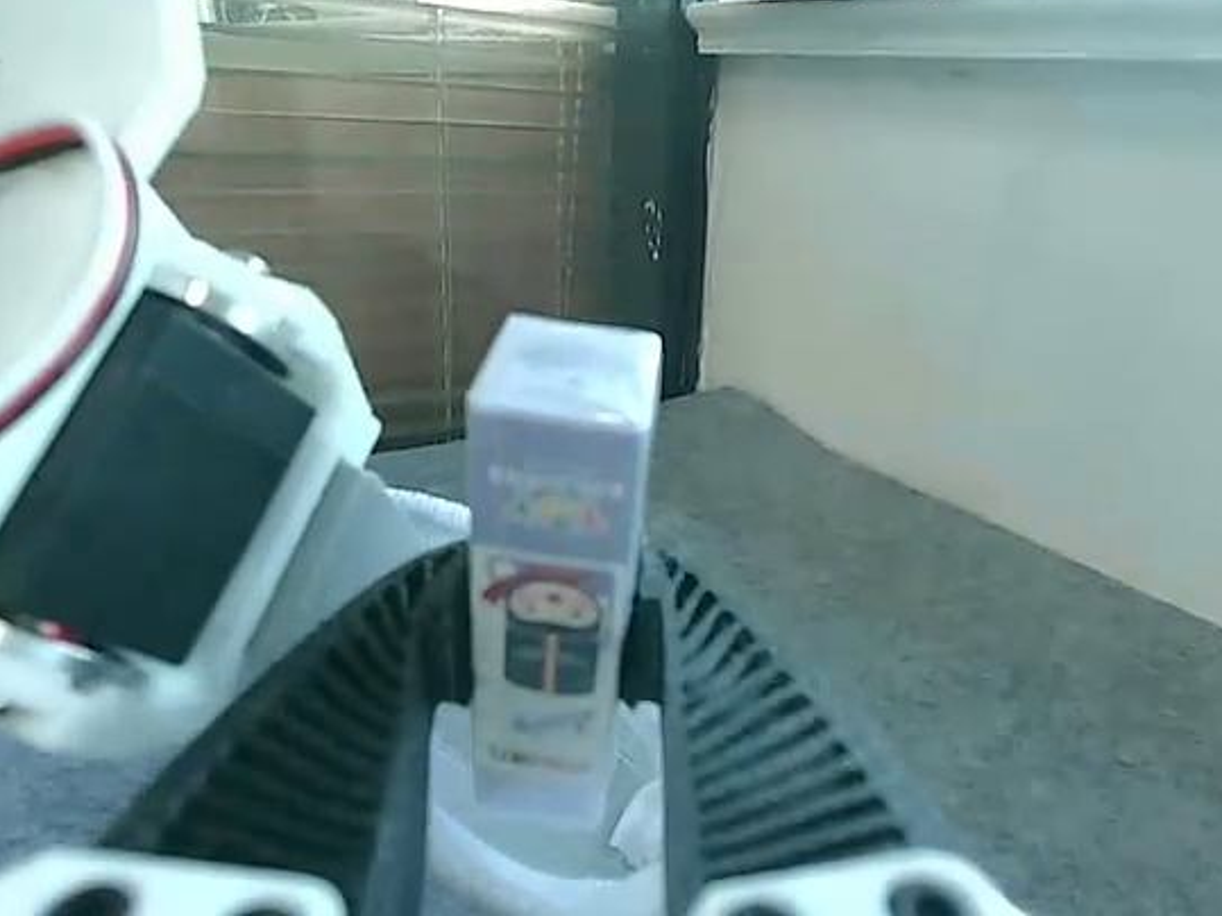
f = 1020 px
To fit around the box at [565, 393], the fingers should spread 1.8 cm.
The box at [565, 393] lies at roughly 10.1 cm from the camera.
